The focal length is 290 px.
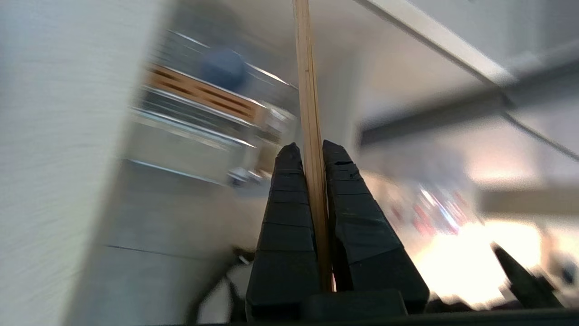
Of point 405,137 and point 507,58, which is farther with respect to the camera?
point 405,137

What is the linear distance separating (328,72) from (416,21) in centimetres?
27.0

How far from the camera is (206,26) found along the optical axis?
697mm

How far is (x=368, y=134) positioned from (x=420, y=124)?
0.253 metres

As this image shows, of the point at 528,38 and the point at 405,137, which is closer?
the point at 528,38

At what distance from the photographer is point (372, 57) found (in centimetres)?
68.2

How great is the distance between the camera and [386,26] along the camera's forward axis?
575 mm

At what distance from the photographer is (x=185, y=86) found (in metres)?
0.620

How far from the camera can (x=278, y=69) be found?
796mm

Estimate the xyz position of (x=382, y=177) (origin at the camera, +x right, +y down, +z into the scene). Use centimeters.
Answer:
(45.3, 5.1, 140.7)

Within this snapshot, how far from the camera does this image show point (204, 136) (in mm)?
675

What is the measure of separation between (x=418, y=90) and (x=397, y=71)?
11.3cm

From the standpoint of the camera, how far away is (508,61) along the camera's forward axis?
2.001ft

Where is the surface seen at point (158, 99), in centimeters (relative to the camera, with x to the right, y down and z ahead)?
(-27.5, -14.3, 62.3)

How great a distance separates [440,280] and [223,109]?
148.9 centimetres

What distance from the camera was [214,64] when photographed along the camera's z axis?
0.650 metres

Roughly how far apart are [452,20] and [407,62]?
5.58 inches

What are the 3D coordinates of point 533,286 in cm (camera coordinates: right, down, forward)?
(47.4, 23.1, 55.8)

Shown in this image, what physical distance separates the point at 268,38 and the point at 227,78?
13.5cm

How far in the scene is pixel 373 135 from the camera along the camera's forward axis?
1101mm
